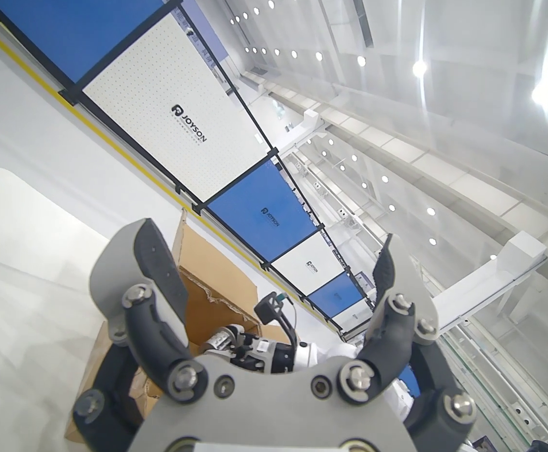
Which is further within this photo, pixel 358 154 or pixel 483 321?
pixel 358 154

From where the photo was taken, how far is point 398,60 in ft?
21.751

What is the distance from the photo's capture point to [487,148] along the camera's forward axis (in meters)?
6.120

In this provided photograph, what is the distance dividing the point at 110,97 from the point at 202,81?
0.786 metres

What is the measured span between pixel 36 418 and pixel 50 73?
252.1 centimetres

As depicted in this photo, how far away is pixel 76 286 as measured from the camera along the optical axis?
411 mm

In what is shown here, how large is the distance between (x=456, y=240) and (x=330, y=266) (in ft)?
21.790

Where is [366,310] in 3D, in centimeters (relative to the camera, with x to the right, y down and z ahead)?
(234.7, 215.1, 584.7)

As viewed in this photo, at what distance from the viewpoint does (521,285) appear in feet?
21.794

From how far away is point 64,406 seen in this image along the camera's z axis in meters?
0.294

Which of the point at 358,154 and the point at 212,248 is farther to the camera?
the point at 358,154

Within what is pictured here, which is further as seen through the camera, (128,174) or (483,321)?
(483,321)

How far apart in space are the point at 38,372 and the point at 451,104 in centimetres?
877.4

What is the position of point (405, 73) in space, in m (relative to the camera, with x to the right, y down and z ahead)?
(4.009, -4.662, 6.784)

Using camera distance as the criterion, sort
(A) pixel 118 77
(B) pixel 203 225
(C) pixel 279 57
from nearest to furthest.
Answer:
(A) pixel 118 77, (B) pixel 203 225, (C) pixel 279 57

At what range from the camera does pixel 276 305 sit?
404 mm

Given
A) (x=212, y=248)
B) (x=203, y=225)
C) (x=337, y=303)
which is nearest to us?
(x=212, y=248)

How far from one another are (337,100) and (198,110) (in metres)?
9.616

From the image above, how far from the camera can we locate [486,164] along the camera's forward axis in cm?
646.1

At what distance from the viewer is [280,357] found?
40.3 centimetres

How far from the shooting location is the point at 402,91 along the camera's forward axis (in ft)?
23.955

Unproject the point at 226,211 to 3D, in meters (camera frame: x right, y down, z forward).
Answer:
(-0.608, -0.194, 3.007)

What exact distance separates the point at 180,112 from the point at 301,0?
8424 millimetres
